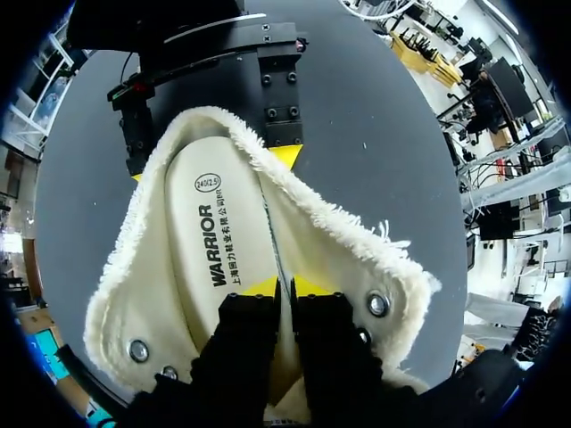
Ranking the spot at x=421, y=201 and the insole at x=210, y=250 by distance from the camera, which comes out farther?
the spot at x=421, y=201
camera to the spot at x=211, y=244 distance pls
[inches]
4.1 inches
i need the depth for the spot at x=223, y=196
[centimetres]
10.6 centimetres
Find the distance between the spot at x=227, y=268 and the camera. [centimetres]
10.3 centimetres
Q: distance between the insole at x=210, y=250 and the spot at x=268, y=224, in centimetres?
3.8 centimetres
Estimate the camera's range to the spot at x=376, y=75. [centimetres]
16.9 centimetres
